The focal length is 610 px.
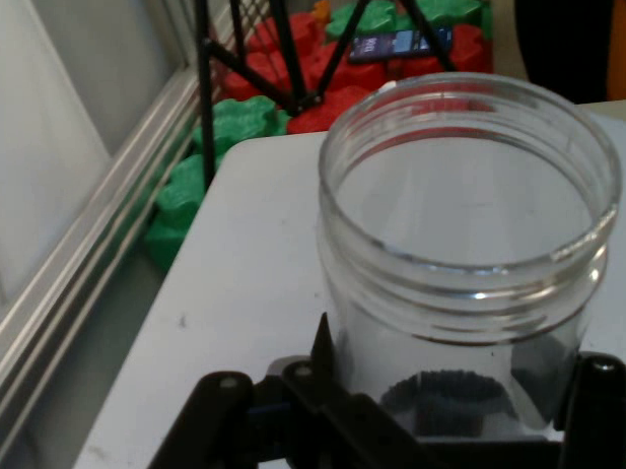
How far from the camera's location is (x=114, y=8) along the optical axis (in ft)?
3.007

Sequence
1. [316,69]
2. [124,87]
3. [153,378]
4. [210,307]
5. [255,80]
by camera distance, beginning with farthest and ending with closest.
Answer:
[316,69]
[124,87]
[255,80]
[210,307]
[153,378]

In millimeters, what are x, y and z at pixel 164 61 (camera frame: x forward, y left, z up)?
(1057, 253, 297)

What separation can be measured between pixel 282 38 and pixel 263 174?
237 millimetres

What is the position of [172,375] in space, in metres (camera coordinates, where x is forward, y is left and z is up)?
(0.522, 0.119, -0.119)

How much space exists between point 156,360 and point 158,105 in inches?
21.38

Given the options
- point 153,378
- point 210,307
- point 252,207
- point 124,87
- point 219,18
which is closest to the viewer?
point 153,378

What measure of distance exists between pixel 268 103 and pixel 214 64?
16.0cm

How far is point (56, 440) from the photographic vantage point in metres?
0.753

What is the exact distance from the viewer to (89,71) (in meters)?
0.859

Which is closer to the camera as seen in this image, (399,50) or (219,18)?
(399,50)

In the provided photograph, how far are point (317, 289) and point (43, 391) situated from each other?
1.016 feet

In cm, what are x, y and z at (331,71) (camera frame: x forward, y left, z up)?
(87.9, -2.6, 23.3)

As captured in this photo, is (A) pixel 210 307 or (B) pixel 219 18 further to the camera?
(B) pixel 219 18

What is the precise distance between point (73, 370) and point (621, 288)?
2.046 ft

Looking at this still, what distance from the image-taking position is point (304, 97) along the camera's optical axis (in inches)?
35.91

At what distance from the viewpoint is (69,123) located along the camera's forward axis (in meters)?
0.816

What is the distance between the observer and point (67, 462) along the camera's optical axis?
2.522ft

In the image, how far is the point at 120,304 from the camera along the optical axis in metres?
0.889

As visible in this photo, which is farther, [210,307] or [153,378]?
[210,307]

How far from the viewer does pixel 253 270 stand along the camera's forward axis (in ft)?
1.974

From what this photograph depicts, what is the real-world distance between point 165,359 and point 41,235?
1.025ft

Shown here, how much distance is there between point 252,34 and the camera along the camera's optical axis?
3.944 ft
